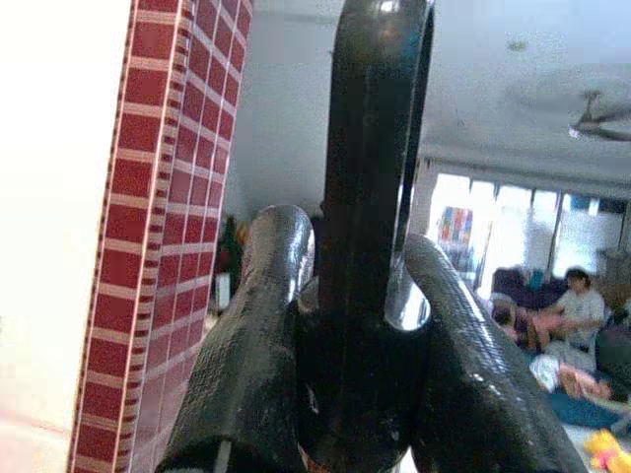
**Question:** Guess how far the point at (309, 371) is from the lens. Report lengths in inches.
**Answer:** approximately 2.5 in

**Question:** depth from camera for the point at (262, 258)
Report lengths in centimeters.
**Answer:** approximately 7.9 cm

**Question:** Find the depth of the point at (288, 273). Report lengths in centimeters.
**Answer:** approximately 7.3 cm

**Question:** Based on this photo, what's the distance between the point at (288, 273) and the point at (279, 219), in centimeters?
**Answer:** approximately 2.8 cm

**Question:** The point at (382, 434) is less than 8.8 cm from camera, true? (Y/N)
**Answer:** Y

